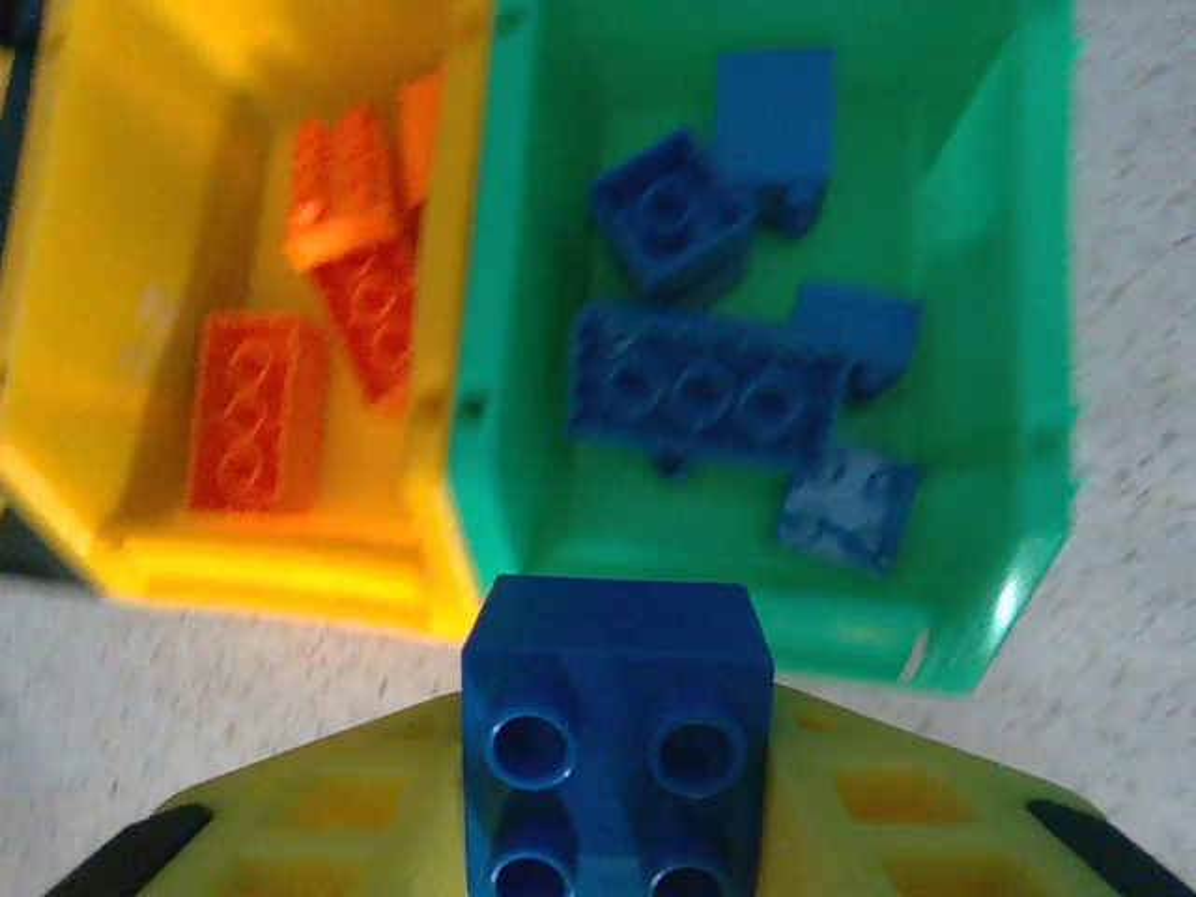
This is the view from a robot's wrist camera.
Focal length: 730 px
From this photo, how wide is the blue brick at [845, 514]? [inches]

1.2

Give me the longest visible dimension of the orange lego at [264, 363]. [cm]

6.0

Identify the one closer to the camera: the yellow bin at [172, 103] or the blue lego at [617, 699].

blue lego

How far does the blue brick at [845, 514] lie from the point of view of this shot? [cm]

19.3

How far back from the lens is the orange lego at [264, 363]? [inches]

8.9

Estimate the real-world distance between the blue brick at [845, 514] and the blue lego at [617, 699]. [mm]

136

